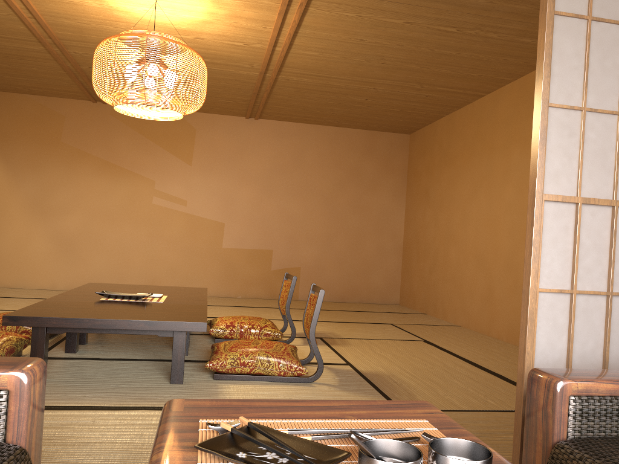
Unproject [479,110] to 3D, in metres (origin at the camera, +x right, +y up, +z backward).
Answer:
(1.85, 1.43, -5.82)

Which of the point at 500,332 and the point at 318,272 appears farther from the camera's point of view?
the point at 318,272

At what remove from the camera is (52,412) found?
2339mm

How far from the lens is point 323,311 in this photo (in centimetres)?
649

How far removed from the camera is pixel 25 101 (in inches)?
271

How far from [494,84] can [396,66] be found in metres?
1.09

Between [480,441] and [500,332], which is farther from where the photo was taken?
[500,332]

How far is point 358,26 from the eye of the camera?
4138 mm

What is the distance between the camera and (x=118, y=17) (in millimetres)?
4235

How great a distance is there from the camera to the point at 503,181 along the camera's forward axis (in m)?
5.26

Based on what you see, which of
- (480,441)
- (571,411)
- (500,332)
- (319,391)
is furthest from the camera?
(500,332)

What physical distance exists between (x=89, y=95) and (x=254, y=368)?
16.5 ft

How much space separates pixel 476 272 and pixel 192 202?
382 centimetres

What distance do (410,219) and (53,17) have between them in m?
5.04

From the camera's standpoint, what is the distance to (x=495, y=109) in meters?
5.49

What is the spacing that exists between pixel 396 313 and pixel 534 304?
515cm

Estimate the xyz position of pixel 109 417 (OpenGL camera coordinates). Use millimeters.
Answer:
(-867, -758, -2320)

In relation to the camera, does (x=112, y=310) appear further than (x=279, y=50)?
No

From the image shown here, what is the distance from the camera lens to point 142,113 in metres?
4.16

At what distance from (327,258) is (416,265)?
125 cm

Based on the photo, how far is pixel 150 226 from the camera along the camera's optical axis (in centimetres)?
719

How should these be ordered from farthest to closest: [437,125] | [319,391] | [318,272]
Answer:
[318,272], [437,125], [319,391]

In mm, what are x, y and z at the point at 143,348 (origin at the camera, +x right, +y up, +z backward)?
(-1164, -741, -3759)
